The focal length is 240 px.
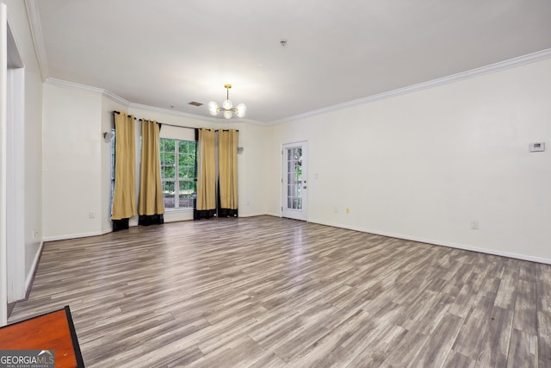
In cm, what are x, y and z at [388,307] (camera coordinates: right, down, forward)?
(103, 113, 223)

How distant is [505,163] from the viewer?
3645 mm

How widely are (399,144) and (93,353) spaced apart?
518 centimetres

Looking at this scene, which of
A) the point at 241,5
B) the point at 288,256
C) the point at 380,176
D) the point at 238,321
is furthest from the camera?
the point at 380,176

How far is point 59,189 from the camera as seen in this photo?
14.6 ft

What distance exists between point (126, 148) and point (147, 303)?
13.6ft

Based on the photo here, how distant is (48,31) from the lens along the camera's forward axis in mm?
2908

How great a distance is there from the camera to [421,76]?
4086 mm

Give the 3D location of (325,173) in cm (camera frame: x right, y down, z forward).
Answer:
(126, -26, 611)

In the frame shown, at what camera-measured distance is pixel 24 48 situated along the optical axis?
2457 mm

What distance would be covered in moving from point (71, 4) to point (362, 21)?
3029 millimetres

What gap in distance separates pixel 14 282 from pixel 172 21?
304 centimetres

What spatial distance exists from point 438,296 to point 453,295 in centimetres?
18

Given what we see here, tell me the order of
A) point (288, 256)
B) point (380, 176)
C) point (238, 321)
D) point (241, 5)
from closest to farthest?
point (238, 321) → point (241, 5) → point (288, 256) → point (380, 176)

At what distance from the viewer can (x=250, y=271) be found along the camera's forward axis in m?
3.07

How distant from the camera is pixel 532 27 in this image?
2779 mm

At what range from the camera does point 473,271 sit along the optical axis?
10.1 ft

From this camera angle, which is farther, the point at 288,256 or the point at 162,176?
the point at 162,176

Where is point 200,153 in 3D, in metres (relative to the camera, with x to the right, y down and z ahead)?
(-2.06, -0.82, 6.67)

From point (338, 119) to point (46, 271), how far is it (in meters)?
5.79

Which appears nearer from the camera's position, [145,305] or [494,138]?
[145,305]

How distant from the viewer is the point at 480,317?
2090 mm

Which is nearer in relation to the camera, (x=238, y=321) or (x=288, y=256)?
(x=238, y=321)
